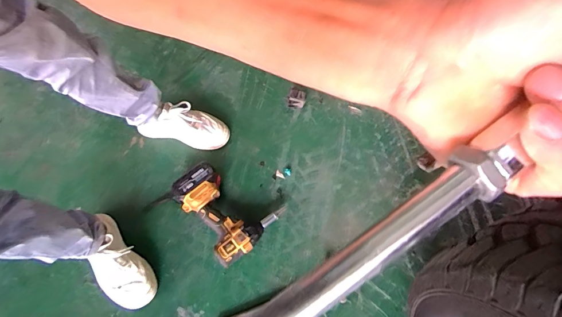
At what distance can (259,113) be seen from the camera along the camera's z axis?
1.045m

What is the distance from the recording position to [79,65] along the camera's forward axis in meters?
0.644

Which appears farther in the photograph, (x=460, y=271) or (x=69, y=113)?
(x=69, y=113)

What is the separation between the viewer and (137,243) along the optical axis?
85.7 cm

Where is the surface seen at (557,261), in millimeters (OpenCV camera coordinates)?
(250, 93, 310)

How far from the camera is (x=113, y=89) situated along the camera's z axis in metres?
0.754

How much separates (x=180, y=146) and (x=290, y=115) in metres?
0.337

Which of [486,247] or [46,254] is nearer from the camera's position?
[486,247]

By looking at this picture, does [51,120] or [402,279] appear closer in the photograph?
[402,279]

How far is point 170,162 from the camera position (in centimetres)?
98.2

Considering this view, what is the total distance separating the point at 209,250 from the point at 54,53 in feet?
1.764

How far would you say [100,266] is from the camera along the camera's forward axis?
2.568 feet

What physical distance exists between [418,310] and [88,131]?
1012 mm

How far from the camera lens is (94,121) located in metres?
1.066

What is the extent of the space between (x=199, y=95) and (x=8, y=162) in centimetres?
58.5

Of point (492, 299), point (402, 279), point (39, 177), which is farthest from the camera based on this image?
point (39, 177)

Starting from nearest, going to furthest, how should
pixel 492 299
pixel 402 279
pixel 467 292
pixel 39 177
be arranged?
pixel 492 299 → pixel 467 292 → pixel 402 279 → pixel 39 177

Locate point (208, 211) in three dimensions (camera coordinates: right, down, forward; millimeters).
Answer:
(-183, 134, 865)

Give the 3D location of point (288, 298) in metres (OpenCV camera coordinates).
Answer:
(0.004, 0.071, 0.173)

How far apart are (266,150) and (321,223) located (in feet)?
0.857

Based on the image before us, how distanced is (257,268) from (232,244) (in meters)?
0.087

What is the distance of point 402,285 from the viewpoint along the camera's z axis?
0.798m

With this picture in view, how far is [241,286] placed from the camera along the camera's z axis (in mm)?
815
